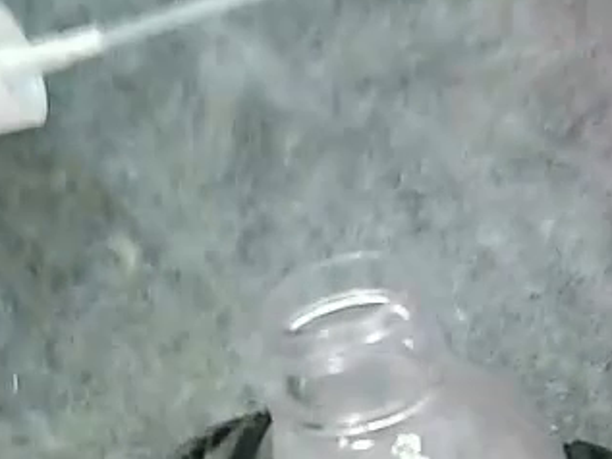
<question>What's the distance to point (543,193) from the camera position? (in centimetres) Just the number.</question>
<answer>20</answer>
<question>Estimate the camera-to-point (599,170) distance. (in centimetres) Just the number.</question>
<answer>20</answer>
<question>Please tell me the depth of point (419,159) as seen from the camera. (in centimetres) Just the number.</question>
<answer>20</answer>
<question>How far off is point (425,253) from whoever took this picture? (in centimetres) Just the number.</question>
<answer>20</answer>
